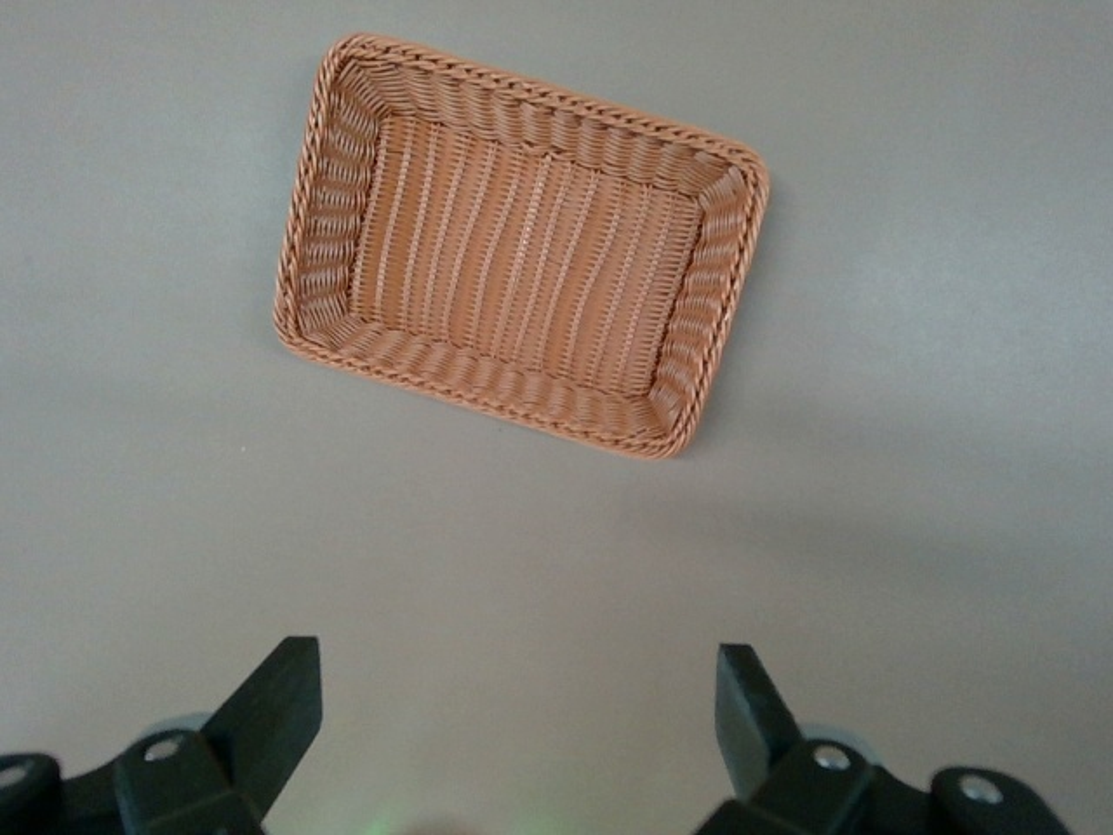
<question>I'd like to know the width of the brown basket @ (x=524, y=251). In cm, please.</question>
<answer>24.3 cm</answer>
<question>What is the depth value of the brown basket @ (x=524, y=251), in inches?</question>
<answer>22.2 in</answer>
